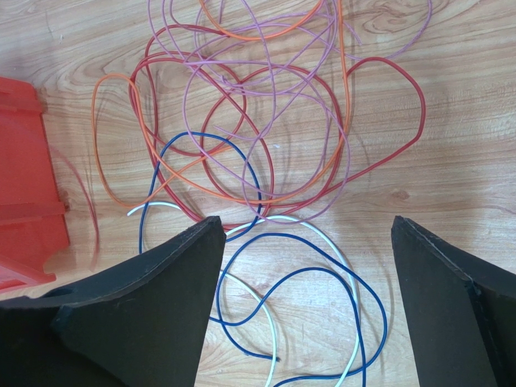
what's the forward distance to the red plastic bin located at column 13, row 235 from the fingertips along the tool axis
5 cm
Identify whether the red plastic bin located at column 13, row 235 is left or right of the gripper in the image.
left
